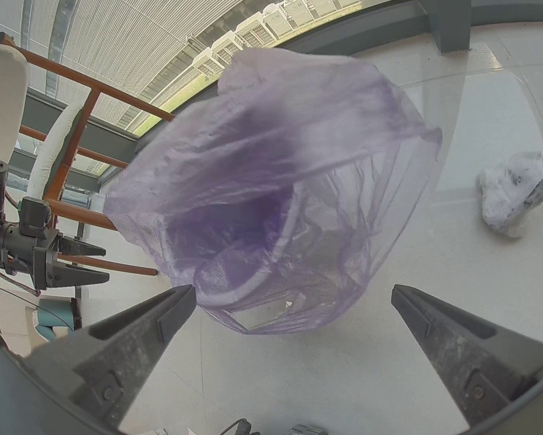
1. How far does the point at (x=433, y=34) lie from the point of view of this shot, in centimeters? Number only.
24.5
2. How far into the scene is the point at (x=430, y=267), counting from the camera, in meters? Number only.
0.259
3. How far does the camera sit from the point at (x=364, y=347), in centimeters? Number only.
30.1
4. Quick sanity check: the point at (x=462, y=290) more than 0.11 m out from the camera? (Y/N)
Y
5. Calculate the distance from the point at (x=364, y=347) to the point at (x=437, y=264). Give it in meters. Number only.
0.179
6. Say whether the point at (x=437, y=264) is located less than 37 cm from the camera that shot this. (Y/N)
Y
